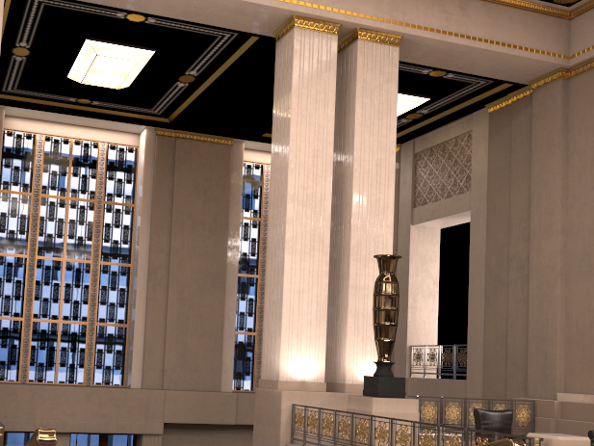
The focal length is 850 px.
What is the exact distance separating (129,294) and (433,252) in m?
6.70

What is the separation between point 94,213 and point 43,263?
61.7 inches

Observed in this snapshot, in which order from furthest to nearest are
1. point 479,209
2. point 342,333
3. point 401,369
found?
point 401,369, point 479,209, point 342,333

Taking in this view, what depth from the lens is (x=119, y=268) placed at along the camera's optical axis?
18.4 metres

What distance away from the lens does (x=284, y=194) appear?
12.3m

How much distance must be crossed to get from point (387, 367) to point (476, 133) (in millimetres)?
7183

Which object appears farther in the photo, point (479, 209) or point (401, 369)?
point (401, 369)

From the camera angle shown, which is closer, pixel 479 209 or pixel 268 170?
pixel 479 209

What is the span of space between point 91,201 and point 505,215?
867 cm

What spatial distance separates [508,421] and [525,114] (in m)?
5.85

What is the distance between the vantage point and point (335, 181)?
519 inches

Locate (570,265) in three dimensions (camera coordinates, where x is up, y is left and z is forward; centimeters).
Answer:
(-69, -434, 1391)

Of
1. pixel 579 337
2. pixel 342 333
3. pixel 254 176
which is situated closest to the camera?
pixel 342 333

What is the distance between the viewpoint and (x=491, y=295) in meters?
15.7

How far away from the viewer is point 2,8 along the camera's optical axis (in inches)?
429

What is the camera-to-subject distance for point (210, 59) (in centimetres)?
1483

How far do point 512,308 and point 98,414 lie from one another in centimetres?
832

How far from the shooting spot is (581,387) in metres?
13.3

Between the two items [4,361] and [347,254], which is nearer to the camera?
[347,254]

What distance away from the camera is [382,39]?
13168mm

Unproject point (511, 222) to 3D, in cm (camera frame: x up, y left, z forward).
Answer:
(0, -376, 1535)

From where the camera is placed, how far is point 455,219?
17.6 m

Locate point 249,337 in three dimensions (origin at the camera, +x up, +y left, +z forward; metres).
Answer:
(-2.64, 1.09, 19.42)
